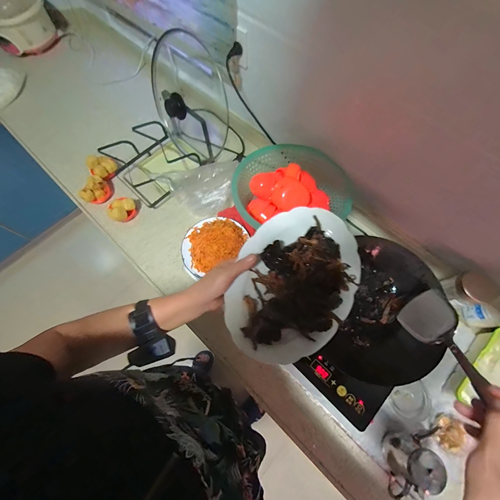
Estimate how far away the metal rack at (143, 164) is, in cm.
78.6
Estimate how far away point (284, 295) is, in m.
0.418
